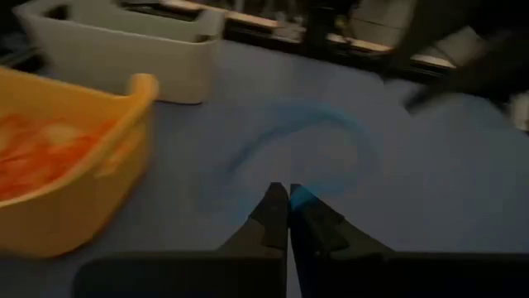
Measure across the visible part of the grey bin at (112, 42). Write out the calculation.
Actual size: about 18.6 cm
Opposite edges: (35, 41), (213, 58)
Apparent size = sqrt((213 - 35)^2 + (58 - 41)^2) = 179 px
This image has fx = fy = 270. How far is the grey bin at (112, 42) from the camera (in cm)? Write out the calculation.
Distance from the camera = focal length * actual size / apparent size = 270 * 18.6 / 179 = 28.1 cm
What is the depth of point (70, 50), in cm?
28.4
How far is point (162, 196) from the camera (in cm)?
23.1
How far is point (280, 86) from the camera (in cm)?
41.3
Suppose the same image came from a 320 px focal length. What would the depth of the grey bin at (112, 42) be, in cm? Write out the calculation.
Distance from the camera = focal length * actual size / apparent size = 320 * 18.6 / 179 = 33.3 cm
